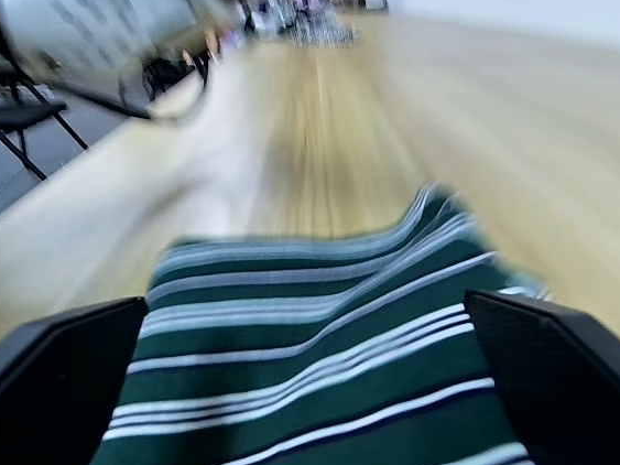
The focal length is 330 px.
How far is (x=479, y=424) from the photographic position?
0.361 ft

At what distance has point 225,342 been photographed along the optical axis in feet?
0.486

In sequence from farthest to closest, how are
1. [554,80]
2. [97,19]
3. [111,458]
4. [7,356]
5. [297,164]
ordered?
1. [554,80]
2. [297,164]
3. [97,19]
4. [111,458]
5. [7,356]

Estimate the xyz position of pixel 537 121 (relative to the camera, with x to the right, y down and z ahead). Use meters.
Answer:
(0.219, -0.106, 0.327)

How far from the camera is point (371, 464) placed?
107 millimetres

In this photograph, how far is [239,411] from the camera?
0.129 m

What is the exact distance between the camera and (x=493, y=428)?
10.8 cm

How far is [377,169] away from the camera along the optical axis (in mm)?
274

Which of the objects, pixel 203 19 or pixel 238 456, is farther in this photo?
pixel 203 19

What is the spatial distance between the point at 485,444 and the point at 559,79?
0.499 m

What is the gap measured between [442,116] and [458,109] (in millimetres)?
28

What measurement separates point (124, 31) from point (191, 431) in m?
0.202

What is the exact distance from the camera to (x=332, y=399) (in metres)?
0.126

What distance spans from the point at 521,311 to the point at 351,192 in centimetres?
18.3

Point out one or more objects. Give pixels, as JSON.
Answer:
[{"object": "T-shirt", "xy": [318, 396]}]

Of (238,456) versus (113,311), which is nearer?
(113,311)

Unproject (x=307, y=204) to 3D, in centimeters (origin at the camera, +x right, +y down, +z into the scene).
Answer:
(-0.2, -2.0, 24.0)

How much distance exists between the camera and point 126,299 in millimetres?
92
